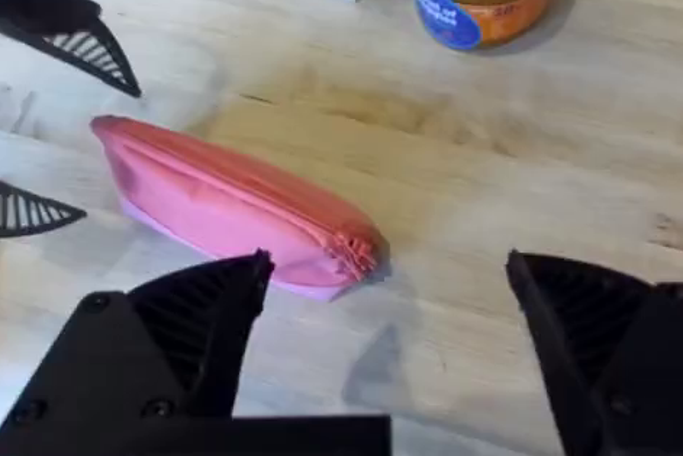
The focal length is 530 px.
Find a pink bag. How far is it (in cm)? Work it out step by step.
Position in the image: (219, 199)
Edges: (105, 150), (373, 268)
Span in the image = √((373 − 105)² + (268 − 150)²) = 293 px
True span ≈ 21.2 cm
Distance = focal length × true span ÷ span in the image = 530 × 21.2 ÷ 293 = 38.3 cm
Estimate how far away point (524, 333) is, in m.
0.408
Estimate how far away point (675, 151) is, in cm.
44.5
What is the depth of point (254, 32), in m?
0.510
